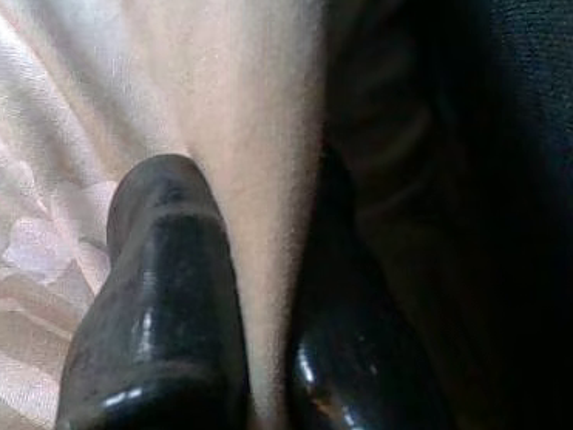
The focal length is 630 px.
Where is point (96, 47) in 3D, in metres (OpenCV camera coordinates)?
(-0.033, -0.029, 0.104)

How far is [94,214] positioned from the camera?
100mm

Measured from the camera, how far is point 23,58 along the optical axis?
10.8 cm

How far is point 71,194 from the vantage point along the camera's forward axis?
0.333 ft

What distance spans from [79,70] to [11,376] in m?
0.05

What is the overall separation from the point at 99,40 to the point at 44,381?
2.25 inches

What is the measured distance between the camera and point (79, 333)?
0.06 metres

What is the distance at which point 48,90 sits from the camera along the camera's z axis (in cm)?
10.6

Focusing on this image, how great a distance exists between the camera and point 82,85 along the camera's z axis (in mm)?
103

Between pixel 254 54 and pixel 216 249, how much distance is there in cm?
2.4

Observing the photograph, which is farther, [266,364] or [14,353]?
[14,353]

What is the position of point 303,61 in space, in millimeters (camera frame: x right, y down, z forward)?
(2, -17, 70)

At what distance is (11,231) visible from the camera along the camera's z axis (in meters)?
0.10

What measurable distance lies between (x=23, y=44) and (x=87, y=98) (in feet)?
0.06

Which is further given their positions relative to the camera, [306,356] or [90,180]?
[90,180]

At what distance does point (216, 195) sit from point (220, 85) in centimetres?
1.5

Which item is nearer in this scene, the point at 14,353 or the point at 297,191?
the point at 297,191

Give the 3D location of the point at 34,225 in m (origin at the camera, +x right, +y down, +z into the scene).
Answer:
(-0.044, 0.002, 0.103)

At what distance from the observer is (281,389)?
0.188 feet

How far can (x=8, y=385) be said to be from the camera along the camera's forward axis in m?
0.09

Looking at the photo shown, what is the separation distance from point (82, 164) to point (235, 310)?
0.06 metres
